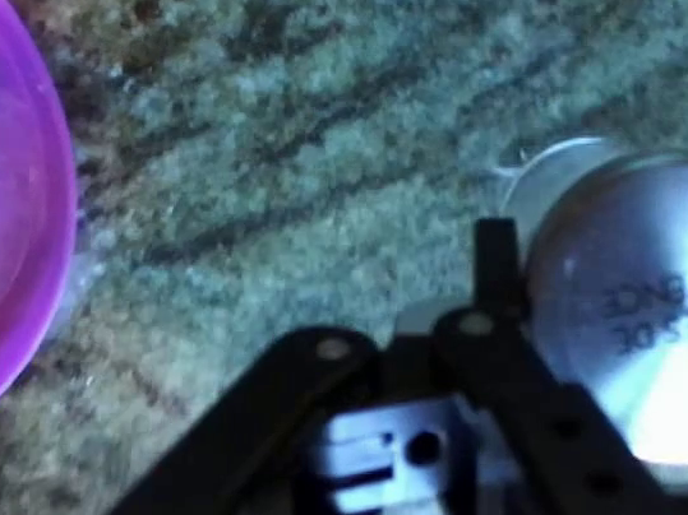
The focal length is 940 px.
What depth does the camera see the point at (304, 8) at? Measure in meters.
Somewhere near 0.269 m.

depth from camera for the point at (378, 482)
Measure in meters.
About 0.121 m from the camera.

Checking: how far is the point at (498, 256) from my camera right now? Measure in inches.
About 5.8 in.

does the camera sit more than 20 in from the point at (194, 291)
no

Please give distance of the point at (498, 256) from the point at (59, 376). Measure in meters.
Estimated: 0.200 m.

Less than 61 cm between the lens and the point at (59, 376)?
yes

